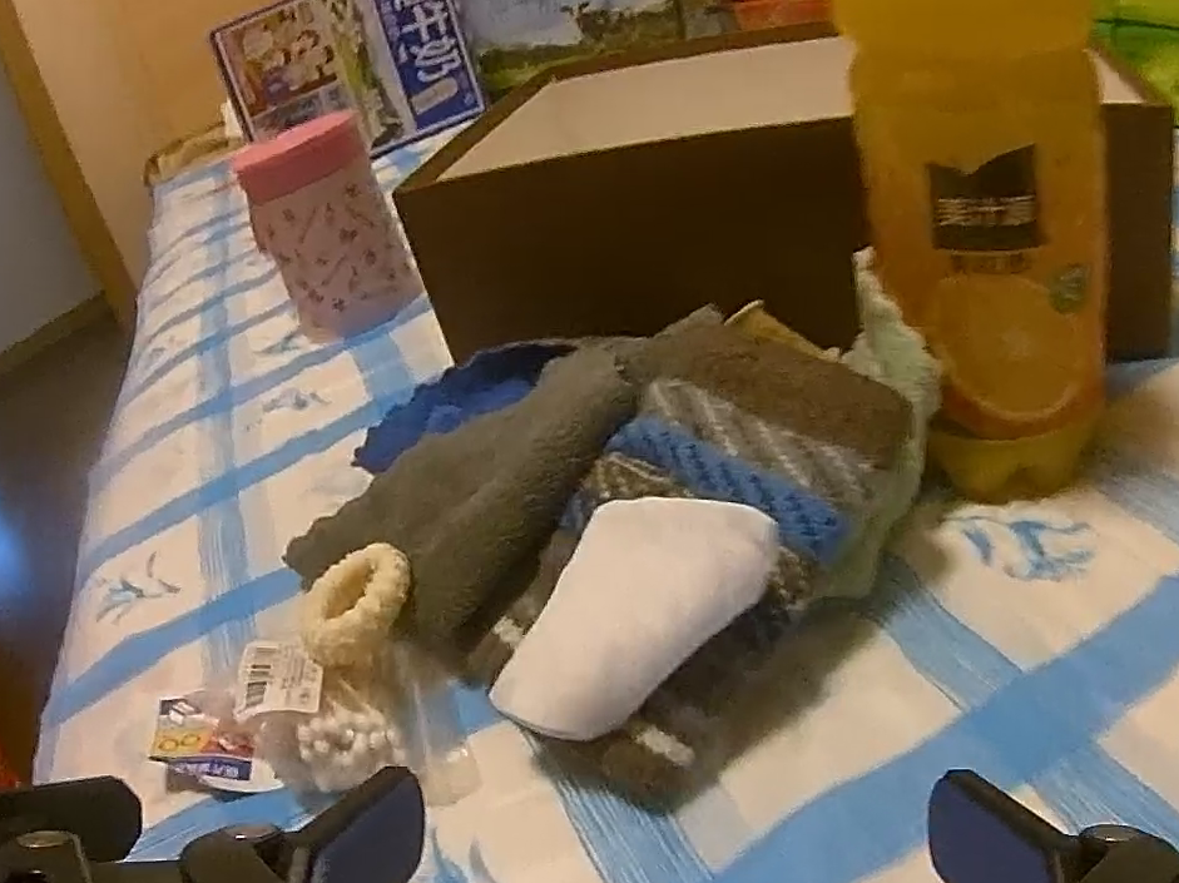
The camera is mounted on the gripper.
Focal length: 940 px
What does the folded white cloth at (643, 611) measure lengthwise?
~7.8 cm.
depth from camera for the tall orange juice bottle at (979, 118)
~25.2 cm.
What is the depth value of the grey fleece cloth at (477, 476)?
~33.0 cm.
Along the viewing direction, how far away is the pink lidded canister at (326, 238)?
~54.2 cm.
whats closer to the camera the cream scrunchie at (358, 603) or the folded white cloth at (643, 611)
The folded white cloth.
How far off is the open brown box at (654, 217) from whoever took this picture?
~37.9 cm.
